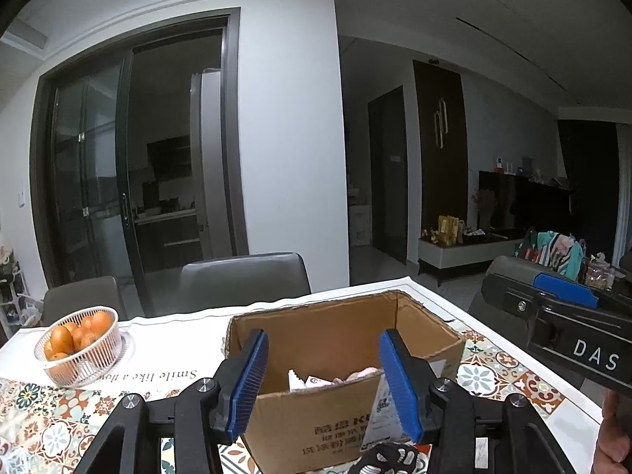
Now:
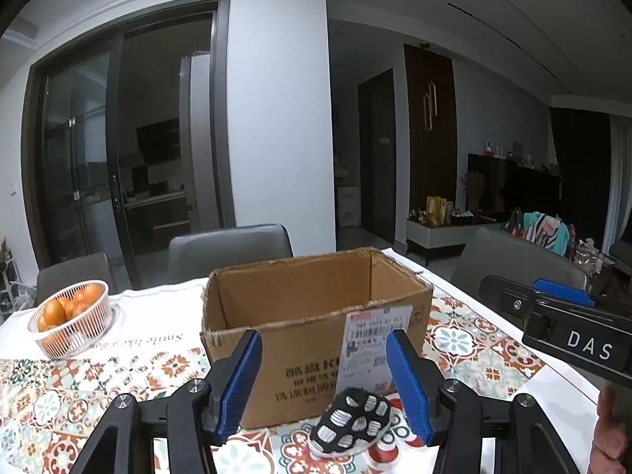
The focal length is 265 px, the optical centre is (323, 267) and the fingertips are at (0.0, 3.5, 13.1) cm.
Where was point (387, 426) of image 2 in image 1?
[413, 473]
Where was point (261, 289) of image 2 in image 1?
[283, 334]
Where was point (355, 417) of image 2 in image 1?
[384, 470]
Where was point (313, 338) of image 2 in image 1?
[345, 399]
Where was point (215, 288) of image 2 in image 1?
[235, 337]
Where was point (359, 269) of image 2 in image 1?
[385, 312]
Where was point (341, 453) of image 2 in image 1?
out of view
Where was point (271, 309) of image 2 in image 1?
[293, 354]
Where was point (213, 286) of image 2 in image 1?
[233, 334]
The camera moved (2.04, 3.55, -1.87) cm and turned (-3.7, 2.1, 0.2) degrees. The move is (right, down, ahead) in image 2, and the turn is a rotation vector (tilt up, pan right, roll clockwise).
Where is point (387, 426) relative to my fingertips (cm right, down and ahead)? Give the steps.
Match in image 1: (413, 473)
Lens distortion: too large to triangulate
Depth by eye ~ 25.5 cm
Right of the camera ~ 7.2 cm
Down from the camera ~ 18.0 cm
From the fingertips = (right, down, depth) - fingertips = (7.2, 18.0, 25.5) - (0.0, 3.5, 13.1) = (7.2, 14.5, 12.4) cm
Between the fingers? no
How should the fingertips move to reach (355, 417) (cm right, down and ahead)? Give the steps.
Match in image 1: (384, 470)
Lens distortion: too large to triangulate
Depth by eye ~ 22.4 cm
Right of the camera ~ 3.0 cm
Down from the camera ~ 14.3 cm
From the fingertips = (right, down, depth) - fingertips = (3.0, 14.3, 22.4) - (0.0, 3.5, 13.1) = (3.0, 10.8, 9.3) cm
Between the fingers? no
